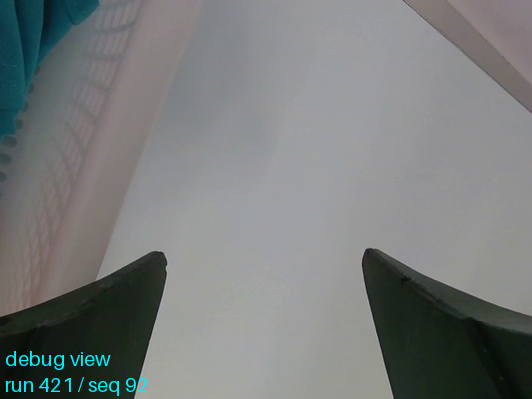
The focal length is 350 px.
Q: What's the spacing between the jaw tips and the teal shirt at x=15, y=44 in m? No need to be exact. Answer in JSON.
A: {"result_m": 0.14}
